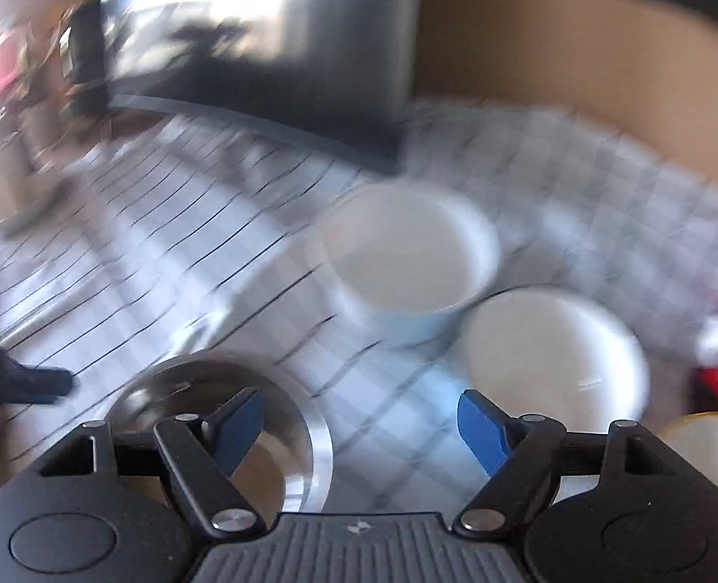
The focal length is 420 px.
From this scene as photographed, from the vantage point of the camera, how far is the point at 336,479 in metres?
0.28

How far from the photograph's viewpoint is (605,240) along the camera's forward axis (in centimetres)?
34.3

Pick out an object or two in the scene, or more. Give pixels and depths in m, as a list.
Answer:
- steel bowl (308,441): 0.257 m
- blue bowl (551,351): 0.301 m
- white bowl (409,260): 0.374 m

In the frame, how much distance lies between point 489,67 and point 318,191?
0.837ft

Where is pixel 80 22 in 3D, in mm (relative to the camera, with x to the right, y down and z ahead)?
(-611, -593, 636)

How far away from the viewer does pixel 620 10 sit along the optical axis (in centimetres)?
24.8

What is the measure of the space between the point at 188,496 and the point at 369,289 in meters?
0.31

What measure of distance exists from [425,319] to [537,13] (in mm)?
301

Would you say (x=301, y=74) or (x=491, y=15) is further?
(x=301, y=74)

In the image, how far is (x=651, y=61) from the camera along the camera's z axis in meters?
0.26

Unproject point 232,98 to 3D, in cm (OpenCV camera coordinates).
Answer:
(-16.5, -25.2, 49.5)

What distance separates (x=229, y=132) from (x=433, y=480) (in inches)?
22.08

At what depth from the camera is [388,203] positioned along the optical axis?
1.223 ft

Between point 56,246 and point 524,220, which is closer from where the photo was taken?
point 524,220

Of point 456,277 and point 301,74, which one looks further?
point 301,74

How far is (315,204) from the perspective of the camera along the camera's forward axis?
49.9 centimetres

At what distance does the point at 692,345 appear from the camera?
311mm

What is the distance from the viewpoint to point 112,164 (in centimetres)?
57.0
